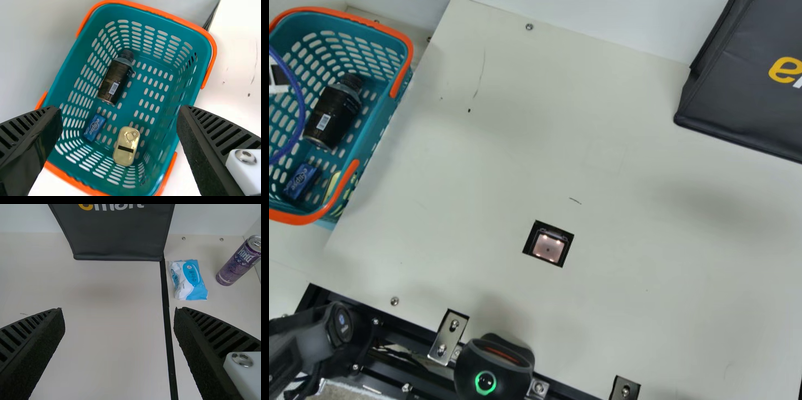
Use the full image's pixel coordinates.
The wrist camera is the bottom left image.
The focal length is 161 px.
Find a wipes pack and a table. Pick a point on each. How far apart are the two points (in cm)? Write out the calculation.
Wipes pack: at (189, 281), depth ≈ 44.3 cm
Table: at (110, 358), depth ≈ 40.6 cm
Difference in the image plane ≈ 29.4 cm
Depth difference = 44.3 - 40.6 = 3.7 cm
Total distance = √(difference in the image plane² + depth difference²) = √(29.4² + 3.7²) = 29.6 cm
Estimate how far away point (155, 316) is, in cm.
45.7
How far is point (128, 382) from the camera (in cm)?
38.3
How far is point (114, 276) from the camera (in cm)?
51.3
